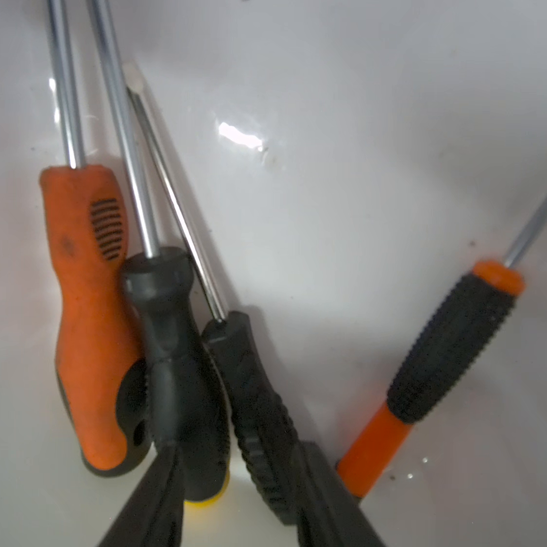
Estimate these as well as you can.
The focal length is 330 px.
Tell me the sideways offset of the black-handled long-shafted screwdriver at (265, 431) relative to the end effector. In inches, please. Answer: right by 0.3
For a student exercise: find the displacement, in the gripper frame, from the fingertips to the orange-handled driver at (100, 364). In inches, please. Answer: left by 1.7, up by 0.9, forward by 0.6
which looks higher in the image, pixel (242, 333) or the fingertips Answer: pixel (242, 333)
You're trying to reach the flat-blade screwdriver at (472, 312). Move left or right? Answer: right
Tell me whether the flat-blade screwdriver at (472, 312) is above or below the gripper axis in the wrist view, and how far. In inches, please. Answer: up by 1.7
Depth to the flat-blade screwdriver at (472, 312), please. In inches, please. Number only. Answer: 3.3
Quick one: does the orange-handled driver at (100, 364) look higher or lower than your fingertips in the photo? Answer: higher
